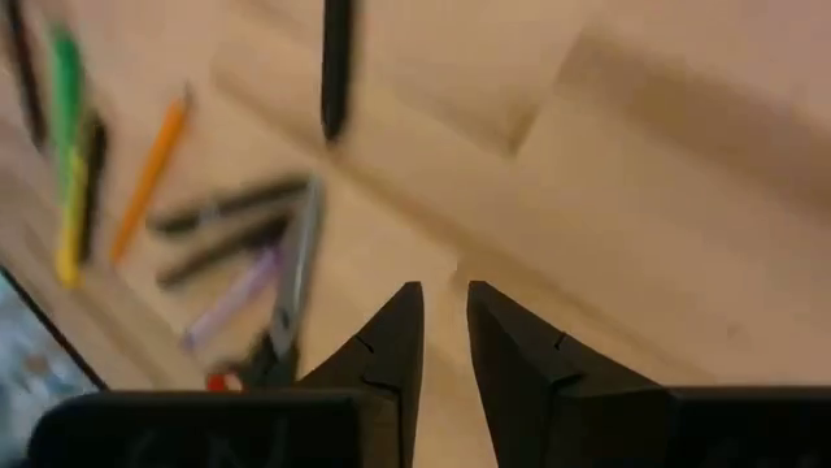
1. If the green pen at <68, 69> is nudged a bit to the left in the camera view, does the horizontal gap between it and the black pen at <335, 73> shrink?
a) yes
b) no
b) no
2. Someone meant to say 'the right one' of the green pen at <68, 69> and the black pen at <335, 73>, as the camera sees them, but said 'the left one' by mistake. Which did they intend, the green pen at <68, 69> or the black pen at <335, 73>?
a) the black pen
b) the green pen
a) the black pen
